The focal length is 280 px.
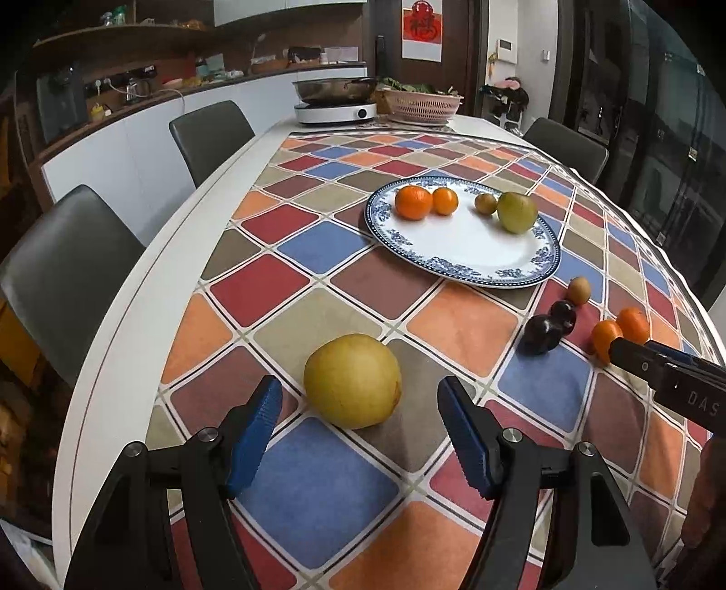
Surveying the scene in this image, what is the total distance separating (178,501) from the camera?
10.6 centimetres

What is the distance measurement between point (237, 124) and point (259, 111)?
107.7cm

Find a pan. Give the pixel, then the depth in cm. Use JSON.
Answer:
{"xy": [335, 95], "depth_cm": 59.7}

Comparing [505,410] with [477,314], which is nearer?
[505,410]

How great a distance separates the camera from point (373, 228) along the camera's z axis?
0.25 m

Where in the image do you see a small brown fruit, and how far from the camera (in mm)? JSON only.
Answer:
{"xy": [486, 203], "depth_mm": 283}

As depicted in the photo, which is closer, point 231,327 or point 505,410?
point 505,410

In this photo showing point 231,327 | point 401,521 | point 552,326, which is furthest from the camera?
point 231,327

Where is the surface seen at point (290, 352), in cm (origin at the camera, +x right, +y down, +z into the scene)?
(-4.6, 2.9, 17.9)

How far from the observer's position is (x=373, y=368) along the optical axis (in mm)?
125

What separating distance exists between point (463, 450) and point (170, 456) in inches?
3.77

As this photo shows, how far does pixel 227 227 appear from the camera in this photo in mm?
291

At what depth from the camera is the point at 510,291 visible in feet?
0.70

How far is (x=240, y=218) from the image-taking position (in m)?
0.30

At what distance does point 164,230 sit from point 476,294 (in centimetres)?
38.3

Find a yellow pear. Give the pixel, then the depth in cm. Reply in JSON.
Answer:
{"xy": [353, 380], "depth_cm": 12.1}

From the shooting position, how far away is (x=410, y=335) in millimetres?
188

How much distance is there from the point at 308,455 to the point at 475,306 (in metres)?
0.16

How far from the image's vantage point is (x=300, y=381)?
0.17 m

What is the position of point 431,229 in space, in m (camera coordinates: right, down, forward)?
(0.072, -0.080, 0.269)
